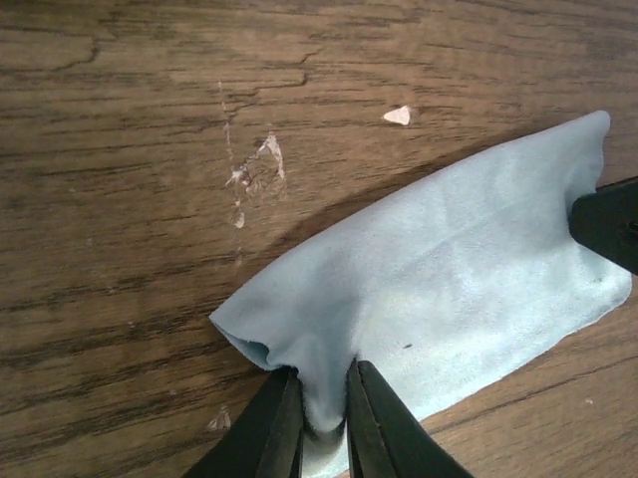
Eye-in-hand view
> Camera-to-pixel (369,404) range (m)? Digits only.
0.069
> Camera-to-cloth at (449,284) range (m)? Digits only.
0.107
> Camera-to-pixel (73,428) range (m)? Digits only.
0.080
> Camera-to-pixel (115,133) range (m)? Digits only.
0.080
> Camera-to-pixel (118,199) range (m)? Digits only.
0.081
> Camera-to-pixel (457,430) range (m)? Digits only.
0.120
